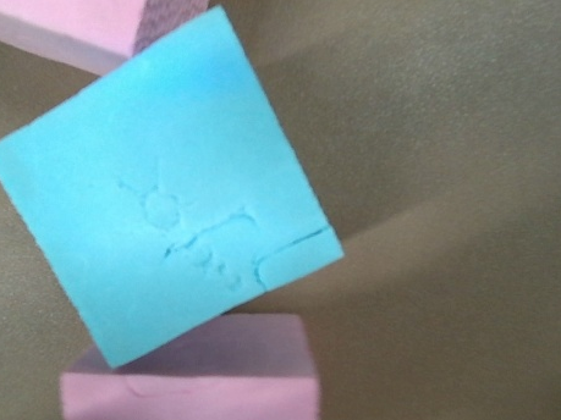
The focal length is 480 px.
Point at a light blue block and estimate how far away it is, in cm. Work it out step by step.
Pixel: (159, 189)
Endpoints: (43, 250), (281, 131)
Size in the image = √((281 - 43)² + (250 - 131)²) = 266 px
Physical size ≈ 6.0 cm
Depth = focal length × physical size / size in the image = 480 × 6.0 / 266 = 10.8 cm
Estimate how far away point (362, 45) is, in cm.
15.0
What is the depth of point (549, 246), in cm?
15.9
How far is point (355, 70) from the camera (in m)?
0.15
